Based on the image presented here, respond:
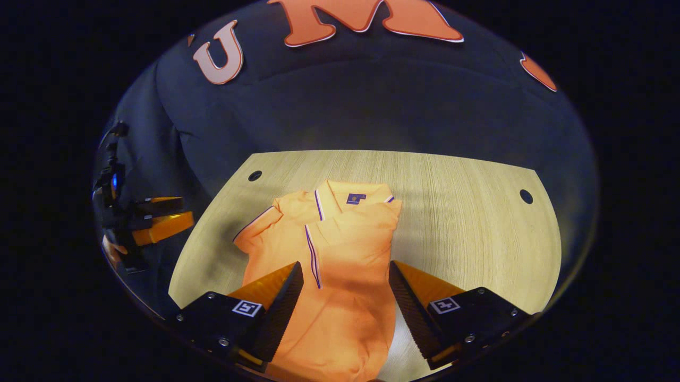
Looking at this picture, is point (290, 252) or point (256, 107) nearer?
point (290, 252)

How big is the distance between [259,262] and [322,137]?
0.41 m

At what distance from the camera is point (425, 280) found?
0.10 m

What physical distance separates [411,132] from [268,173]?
0.44 m

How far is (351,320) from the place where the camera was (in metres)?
0.19

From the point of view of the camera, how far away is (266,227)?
35.3 cm

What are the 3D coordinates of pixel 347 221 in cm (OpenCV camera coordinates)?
(1.3, 5.7, 32.0)

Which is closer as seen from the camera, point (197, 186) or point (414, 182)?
point (414, 182)

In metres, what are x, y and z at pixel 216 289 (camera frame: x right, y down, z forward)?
(-0.284, 0.245, 0.249)

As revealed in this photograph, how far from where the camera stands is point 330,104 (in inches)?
14.13

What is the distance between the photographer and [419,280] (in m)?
0.10

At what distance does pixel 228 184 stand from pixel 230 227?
0.23 meters

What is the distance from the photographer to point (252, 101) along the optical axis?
0.38m

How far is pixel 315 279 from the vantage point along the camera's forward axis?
247mm

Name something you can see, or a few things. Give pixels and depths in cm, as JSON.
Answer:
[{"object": "counter", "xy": [467, 212], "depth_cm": 27.6}, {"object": "shirt", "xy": [329, 249], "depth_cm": 28.3}]

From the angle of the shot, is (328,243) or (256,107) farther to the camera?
(256,107)

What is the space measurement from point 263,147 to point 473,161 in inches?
27.95

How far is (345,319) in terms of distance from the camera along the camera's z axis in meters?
0.19
